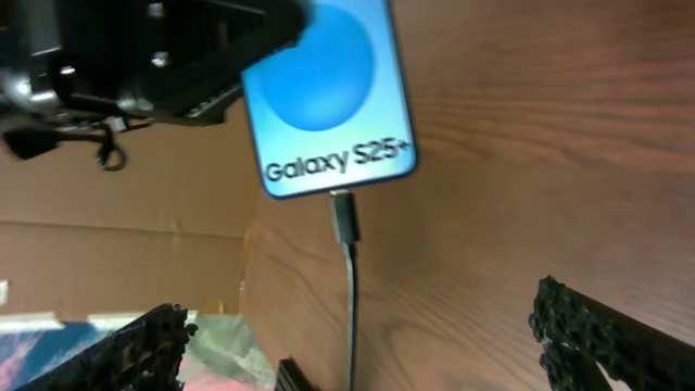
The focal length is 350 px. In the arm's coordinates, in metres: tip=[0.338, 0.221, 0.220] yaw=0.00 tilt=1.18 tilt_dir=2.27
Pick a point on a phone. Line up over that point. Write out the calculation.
Phone: pixel (327, 102)
Going straight down, the gripper lands at: (669, 327)
Error right in the image ≈ -0.029 m
Error up in the image ≈ 0.091 m
Image right, in the arm's axes = (cos(yaw), sin(yaw)) = (cos(0.00), sin(0.00)) = (1.000, 0.000)
Image up, in the arm's axes = (-sin(yaw), cos(yaw)) = (0.000, 1.000)
Move = error right * image right + error up * image up = -0.029 * (1.000, 0.000) + 0.091 * (0.000, 1.000) = (-0.029, 0.091) m
New position = tip + move = (0.338, 0.221) + (-0.029, 0.091) = (0.309, 0.312) m
Length of the move = sqrt((-0.029)^2 + 0.091^2) = 0.096 m
Lined up before the move (within 0.02 m)? 0.096 >= 0.02, so no
